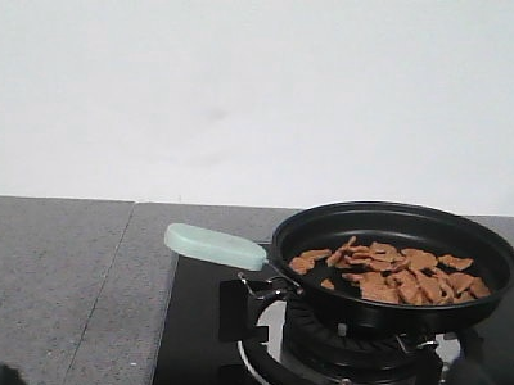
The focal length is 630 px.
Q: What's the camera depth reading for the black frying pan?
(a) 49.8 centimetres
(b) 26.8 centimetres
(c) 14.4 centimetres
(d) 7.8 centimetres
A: (a) 49.8 centimetres
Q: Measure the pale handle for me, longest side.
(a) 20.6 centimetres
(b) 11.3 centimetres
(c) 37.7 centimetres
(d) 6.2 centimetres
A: (d) 6.2 centimetres
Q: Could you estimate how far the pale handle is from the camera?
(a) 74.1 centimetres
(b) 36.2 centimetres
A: (b) 36.2 centimetres
